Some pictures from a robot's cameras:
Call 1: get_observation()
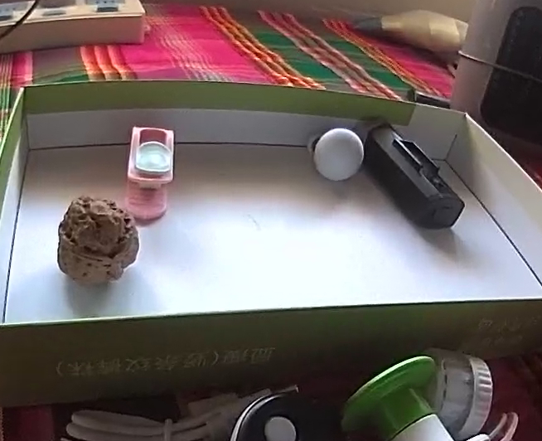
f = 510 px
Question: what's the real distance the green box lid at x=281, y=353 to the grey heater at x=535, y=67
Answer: 293 millimetres

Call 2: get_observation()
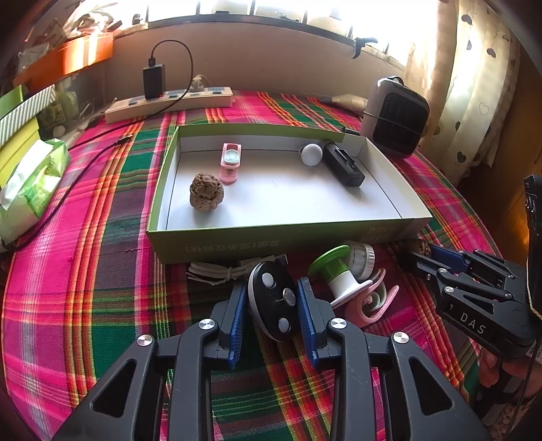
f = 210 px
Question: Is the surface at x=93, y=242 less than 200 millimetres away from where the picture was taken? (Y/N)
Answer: Y

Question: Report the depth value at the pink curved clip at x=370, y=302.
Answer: 119 millimetres

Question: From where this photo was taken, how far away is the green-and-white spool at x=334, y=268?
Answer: 122 millimetres

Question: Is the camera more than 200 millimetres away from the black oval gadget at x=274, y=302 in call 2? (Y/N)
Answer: N

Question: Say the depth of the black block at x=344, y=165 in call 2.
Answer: 209 millimetres

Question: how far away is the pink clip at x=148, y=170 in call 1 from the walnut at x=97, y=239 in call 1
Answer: 45 millimetres

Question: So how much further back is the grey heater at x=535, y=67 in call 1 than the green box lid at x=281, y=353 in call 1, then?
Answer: 176 millimetres

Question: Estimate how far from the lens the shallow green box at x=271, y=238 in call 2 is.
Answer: 127 millimetres

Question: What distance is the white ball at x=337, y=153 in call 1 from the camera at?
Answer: 242 millimetres

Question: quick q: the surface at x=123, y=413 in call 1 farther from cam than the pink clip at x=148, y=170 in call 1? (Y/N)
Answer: N

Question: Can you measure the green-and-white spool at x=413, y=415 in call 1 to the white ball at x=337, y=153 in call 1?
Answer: 144 millimetres

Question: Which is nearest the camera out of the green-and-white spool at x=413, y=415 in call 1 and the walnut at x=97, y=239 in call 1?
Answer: the green-and-white spool

